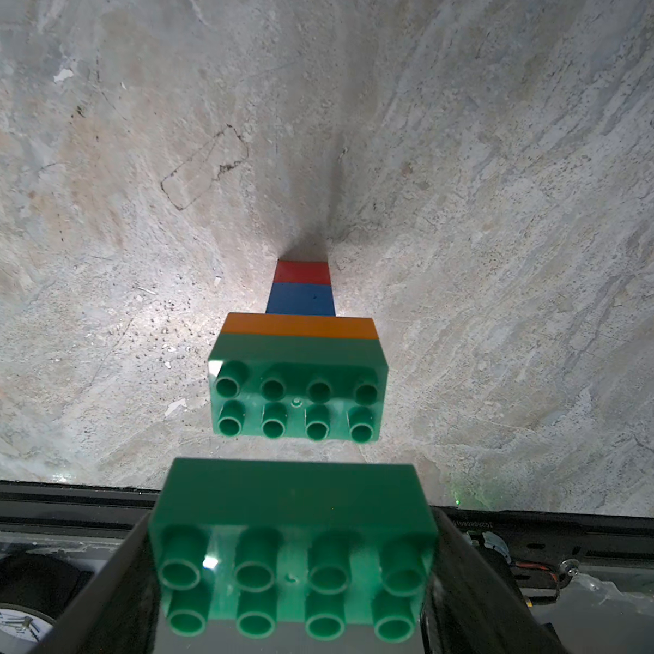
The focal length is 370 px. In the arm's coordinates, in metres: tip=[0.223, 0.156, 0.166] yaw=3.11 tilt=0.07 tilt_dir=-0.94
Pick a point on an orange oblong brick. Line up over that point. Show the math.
Orange oblong brick: at (243, 323)
Going straight down, the gripper lands at: (289, 532)
Gap right in the image ≈ -0.023 m
Gap up in the image ≈ 0.024 m
Image right, in the arm's axes = (cos(yaw), sin(yaw)) = (cos(3.11), sin(3.11)) = (-1.000, 0.032)
Image up, in the arm's axes = (-sin(yaw), cos(yaw)) = (-0.032, -1.000)
Move = gap right · image right + gap up · image up = -0.023 · (-1.000, 0.032) + 0.024 · (-0.032, -1.000) = (0.022, -0.025) m
Target = tip + move = (0.223, 0.156) + (0.022, -0.025) = (0.245, 0.131) m
Length of the move = √(0.022² + (-0.025)²) = 0.033 m
Lined up to begin with (within 0.02 m)? 0.033 ≥ 0.02, so no
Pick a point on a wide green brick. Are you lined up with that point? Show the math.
Wide green brick: at (301, 387)
Going straight down, the gripper lands at: (289, 532)
Gap right in the image ≈ 0.002 m
Gap up in the image ≈ 0.013 m
Image right, in the arm's axes = (cos(yaw), sin(yaw)) = (cos(3.11), sin(3.11)) = (-1.000, 0.032)
Image up, in the arm's axes = (-sin(yaw), cos(yaw)) = (-0.032, -1.000)
Move = gap right · image right + gap up · image up = 0.002 · (-1.000, 0.032) + 0.013 · (-0.032, -1.000) = (-0.002, -0.013) m
Target = tip + move = (0.223, 0.156) + (-0.002, -0.013) = (0.221, 0.143) m
Length of the move = √((-0.002)² + (-0.013)²) = 0.013 m
Lined up (within 0.02 m)? 0.013 < 0.02, so yes
